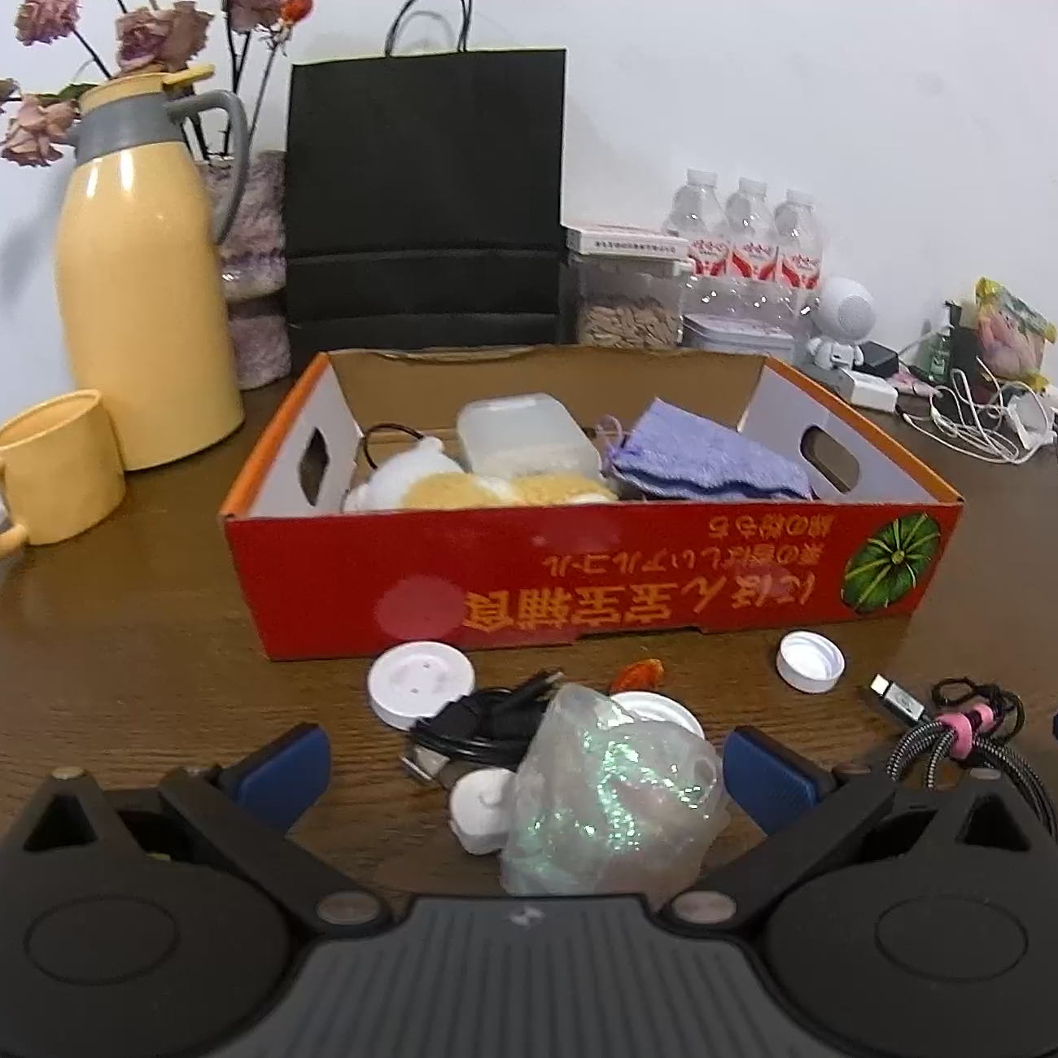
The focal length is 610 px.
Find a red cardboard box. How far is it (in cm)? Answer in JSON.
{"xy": [593, 570], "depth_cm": 23.1}
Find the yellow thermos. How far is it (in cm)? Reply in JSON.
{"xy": [146, 277], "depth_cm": 32.1}
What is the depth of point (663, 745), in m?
0.139
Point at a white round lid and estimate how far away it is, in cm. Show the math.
Position in the image: (420, 682)
Edges: (370, 705), (463, 653)
Apparent span = √((463 − 370)² + (705 − 653)²) = 107 px
Actual span ≈ 4.2 cm
Depth = focal length × actual span ÷ apparent span = 610 × 4.2 ÷ 107 = 23.9 cm
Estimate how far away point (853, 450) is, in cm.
32.5
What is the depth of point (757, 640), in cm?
26.3
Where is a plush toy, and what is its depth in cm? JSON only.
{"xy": [479, 489], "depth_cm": 24.4}
